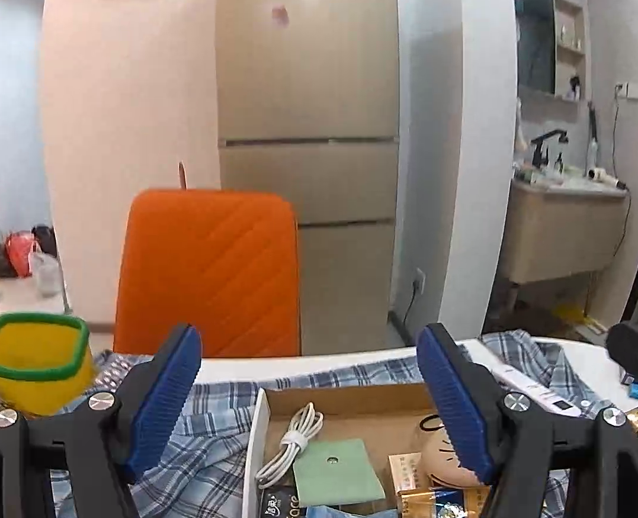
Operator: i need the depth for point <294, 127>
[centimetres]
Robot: approximately 95.4 centimetres
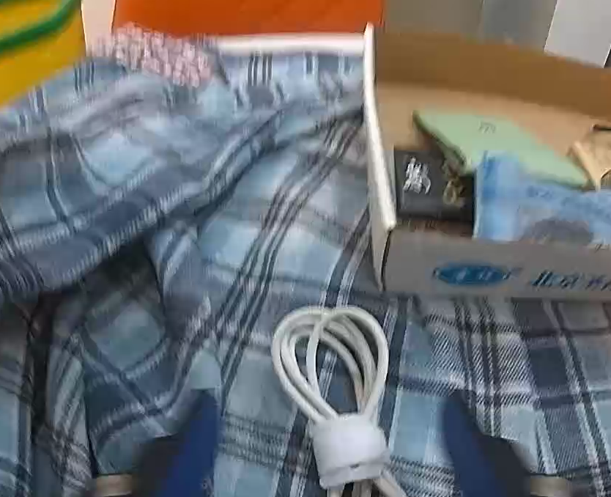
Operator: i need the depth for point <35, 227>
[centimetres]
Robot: approximately 13.8 centimetres
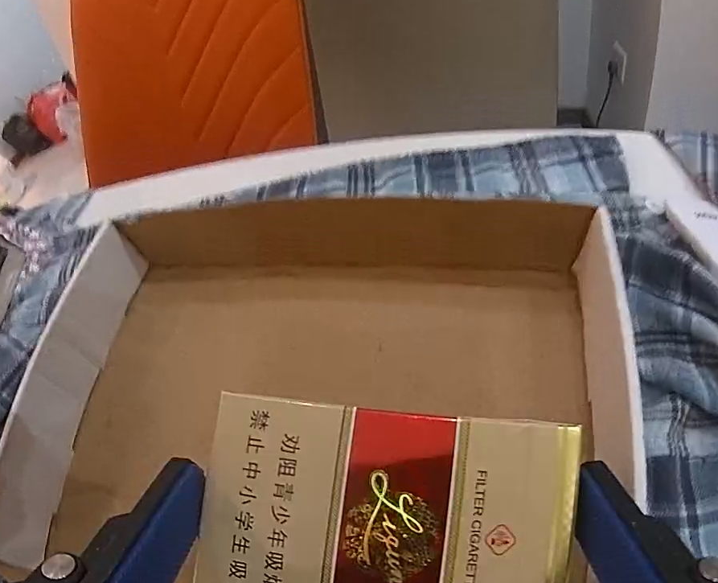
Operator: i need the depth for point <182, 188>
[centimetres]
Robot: approximately 33.4 centimetres
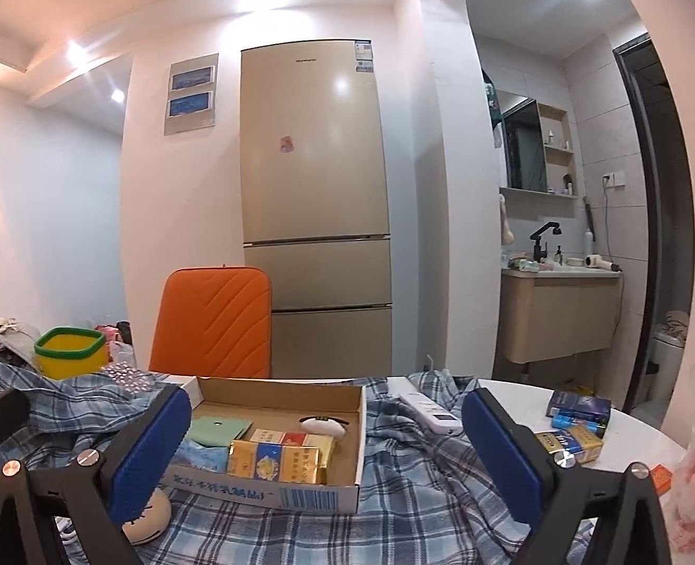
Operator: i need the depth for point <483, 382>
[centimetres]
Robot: approximately 48.3 centimetres
